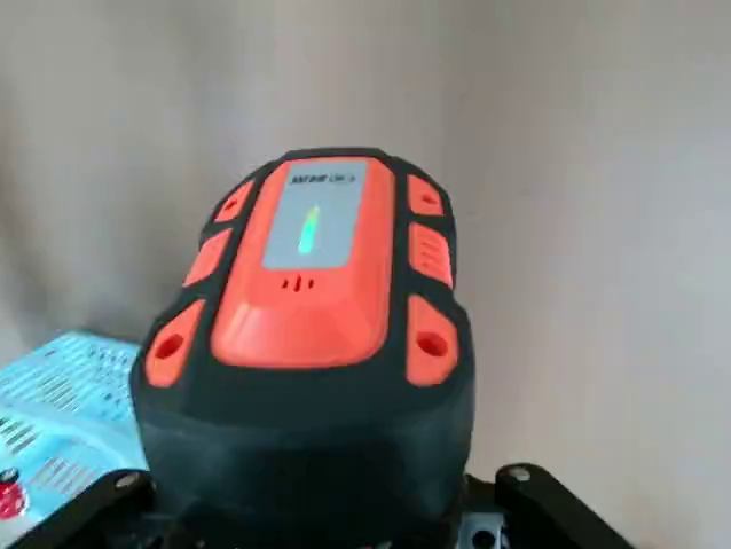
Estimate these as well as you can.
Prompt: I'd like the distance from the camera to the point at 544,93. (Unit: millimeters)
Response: 352 mm

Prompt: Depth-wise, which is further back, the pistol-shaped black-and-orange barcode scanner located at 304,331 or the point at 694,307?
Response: The point at 694,307

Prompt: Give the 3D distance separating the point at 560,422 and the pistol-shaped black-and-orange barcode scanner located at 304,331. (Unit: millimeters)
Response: 504 mm

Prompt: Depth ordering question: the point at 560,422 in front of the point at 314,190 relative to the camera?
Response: No

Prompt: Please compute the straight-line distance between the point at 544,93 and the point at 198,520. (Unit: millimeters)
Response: 375 mm

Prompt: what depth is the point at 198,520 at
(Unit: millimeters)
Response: 79 mm

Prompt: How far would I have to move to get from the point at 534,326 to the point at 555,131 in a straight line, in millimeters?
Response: 193 mm

